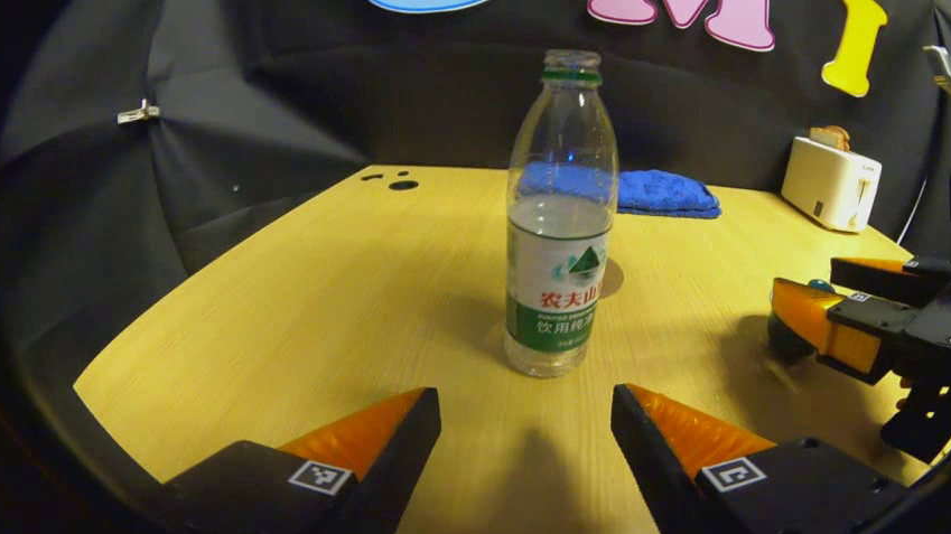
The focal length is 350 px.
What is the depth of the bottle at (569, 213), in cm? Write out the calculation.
Actual size: about 5.7 cm
Edges: (506, 213), (614, 214)
Size in pixels = sqrt((614 - 506)^2 + (214 - 213)^2) = 108 px
Depth = focal length * actual size / size in pixels = 350 * 5.7 / 108 = 18.5 cm
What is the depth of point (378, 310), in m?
0.28
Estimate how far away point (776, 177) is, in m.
0.61
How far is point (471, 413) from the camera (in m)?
0.19
